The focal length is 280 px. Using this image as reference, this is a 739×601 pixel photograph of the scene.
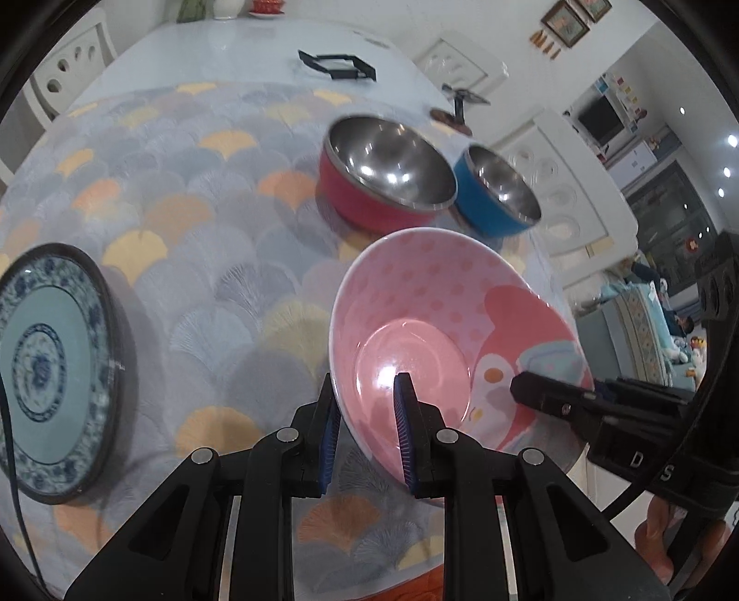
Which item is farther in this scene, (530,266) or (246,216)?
(530,266)

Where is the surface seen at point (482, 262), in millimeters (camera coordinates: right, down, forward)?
(67, -26, 151)

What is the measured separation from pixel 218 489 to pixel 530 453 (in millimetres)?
87

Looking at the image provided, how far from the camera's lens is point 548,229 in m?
0.435

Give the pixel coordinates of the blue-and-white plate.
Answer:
(51,370)

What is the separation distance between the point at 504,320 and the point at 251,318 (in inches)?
6.42

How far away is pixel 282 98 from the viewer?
0.280 m

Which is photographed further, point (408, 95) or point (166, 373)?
point (408, 95)

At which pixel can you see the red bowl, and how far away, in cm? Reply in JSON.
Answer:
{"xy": [384, 180], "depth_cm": 25.4}

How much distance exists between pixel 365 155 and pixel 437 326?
0.557ft

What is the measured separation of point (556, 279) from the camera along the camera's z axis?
345 millimetres

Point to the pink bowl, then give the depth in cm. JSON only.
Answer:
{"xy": [439, 314], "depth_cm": 17.5}

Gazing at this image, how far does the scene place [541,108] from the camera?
0.399m

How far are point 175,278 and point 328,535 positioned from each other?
0.661 ft

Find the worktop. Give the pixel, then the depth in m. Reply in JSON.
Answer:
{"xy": [194, 194], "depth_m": 0.192}

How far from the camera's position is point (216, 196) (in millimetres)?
199

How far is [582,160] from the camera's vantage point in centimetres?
35.6

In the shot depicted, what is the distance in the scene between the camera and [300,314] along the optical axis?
192 millimetres

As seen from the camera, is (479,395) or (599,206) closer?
(479,395)

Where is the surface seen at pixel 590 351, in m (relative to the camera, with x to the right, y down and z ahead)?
(1.529, 0.288, 1.476)

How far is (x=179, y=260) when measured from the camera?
170 millimetres
